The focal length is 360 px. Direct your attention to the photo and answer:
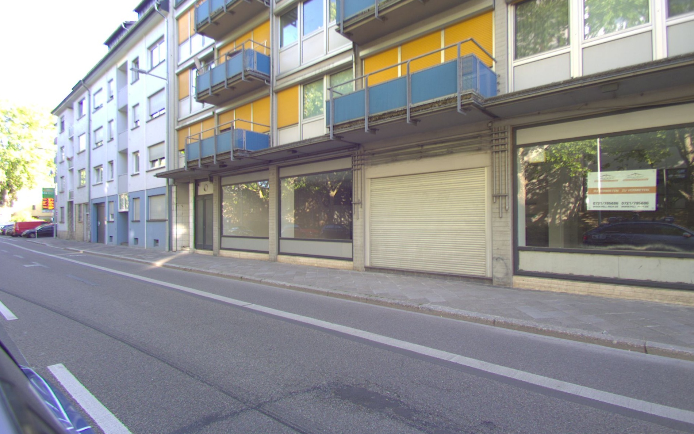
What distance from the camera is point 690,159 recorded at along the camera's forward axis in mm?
9595

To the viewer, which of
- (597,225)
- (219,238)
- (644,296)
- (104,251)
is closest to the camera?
(644,296)

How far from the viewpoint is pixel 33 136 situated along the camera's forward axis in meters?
71.9

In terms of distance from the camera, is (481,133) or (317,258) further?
(317,258)

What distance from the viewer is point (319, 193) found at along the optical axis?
20.2m

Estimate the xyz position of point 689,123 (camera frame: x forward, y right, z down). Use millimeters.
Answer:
(6043, 5620, -1496)

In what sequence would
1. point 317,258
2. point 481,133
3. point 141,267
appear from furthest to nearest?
point 141,267 → point 317,258 → point 481,133

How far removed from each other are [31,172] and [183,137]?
77442 mm

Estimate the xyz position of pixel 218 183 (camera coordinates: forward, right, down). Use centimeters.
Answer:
(1568, -554, -142)

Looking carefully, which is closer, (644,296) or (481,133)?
(644,296)

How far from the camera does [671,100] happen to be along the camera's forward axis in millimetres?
6169

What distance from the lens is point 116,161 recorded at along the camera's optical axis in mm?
24421

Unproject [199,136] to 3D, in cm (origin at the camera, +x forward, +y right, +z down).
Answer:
(1674, -679, -364)

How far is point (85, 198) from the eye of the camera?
96.4ft

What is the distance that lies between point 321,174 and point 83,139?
28.8 metres

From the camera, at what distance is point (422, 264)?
30.3ft

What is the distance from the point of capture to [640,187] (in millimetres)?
6476

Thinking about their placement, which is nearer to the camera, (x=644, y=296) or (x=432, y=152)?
(x=644, y=296)

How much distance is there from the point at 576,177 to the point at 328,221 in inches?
479

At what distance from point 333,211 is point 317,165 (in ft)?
31.1

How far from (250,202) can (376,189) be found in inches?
333

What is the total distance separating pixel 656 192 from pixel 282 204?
404 inches

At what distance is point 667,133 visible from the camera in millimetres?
6696
